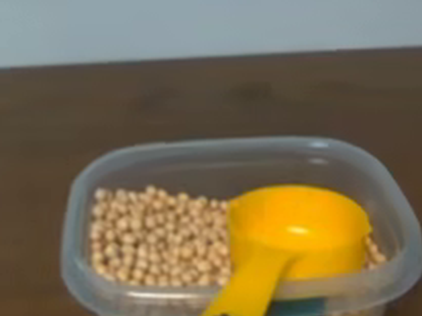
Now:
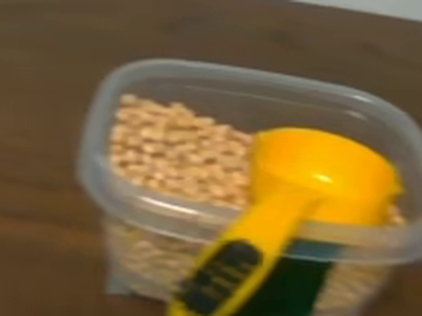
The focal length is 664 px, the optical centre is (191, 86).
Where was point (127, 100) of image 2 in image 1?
[100, 196]
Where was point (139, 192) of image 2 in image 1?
[123, 287]
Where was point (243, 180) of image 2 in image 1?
[225, 249]
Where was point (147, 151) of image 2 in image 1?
[127, 242]
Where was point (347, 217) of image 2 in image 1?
[326, 267]
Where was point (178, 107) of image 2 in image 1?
[151, 189]
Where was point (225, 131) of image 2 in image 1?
[201, 203]
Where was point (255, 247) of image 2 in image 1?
out of view
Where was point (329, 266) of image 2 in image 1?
out of view
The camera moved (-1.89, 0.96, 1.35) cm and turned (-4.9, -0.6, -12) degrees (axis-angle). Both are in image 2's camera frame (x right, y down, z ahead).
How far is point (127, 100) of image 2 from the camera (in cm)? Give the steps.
Match in image 1: (100, 196)
Lens distortion: small
With the camera's turn undone = (100, 196) rotated by (4.9, 0.6, 12) degrees = (93, 118)
Disparity in x = 93 − 127 = -34 px
Pixels from centre = 93 − 191 = -98 px
Depth = (focal length × move right − pixels from centre × move ahead) ÷ disparity = (664 × (-1.89) − (-98) × 1.35) ÷ (-34) = (-1254.96 − (-132.3)) ÷ (-34) = -1122.66 ÷ (-34) = 33.0 cm
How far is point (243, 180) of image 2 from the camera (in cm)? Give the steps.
Match in image 1: (225, 249)
Lens distortion: small
With the camera's turn undone = (225, 249) rotated by (4.9, 0.6, 12) degrees = (203, 194)
Disparity in x = 203 − 243 = -40 px
Pixels from centre = 203 − 191 = 12 px
Depth = (focal length × move right − pixels from centre × move ahead) ÷ disparity = (664 × (-1.89) − 12 × 1.35) ÷ (-40) = (-1254.96 − 16.2) ÷ (-40) = -1271.16 ÷ (-40) = 31.8 cm
